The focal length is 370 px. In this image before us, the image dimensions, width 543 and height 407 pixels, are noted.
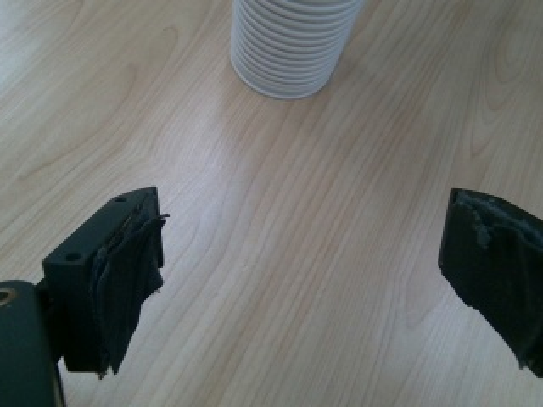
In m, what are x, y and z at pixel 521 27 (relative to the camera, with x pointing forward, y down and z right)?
(0.306, -0.145, 0.206)

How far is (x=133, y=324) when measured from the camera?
0.266ft

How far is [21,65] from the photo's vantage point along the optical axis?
0.735 feet

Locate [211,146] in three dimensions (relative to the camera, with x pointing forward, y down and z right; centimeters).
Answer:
(22.3, -3.4, -3.7)

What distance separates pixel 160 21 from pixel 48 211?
149 mm

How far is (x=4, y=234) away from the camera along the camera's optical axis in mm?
187

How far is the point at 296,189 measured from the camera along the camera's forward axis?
222mm

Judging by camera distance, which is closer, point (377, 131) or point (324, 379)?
point (324, 379)

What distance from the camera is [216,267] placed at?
19.8 cm

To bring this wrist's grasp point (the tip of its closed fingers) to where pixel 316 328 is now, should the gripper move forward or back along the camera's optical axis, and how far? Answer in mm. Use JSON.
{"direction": "forward", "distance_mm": 82}

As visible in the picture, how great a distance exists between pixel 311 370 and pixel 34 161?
0.617 feet

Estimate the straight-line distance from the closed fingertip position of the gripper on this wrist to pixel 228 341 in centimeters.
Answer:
10.4

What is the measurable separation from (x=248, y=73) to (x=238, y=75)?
0.038 feet

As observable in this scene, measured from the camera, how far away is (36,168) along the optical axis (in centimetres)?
20.2

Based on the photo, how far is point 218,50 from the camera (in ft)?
0.823

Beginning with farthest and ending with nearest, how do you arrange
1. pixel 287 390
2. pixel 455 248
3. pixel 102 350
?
pixel 287 390, pixel 455 248, pixel 102 350

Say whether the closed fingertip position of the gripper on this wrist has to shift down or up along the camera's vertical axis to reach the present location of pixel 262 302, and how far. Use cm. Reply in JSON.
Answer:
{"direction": "down", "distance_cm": 5.0}

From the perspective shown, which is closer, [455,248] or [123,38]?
[455,248]

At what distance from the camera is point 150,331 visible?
18.1 centimetres

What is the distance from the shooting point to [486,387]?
0.644 ft

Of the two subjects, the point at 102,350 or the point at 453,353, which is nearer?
the point at 102,350

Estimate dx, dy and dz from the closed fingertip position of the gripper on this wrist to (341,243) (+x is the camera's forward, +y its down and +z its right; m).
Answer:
(0.102, 0.021, 0.033)

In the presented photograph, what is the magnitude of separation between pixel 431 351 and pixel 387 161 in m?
0.114

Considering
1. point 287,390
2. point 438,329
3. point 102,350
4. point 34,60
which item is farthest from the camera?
point 34,60

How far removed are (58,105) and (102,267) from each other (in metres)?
0.191

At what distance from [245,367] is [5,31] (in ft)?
0.830

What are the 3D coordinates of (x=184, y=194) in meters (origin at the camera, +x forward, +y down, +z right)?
(0.210, -0.005, -0.050)
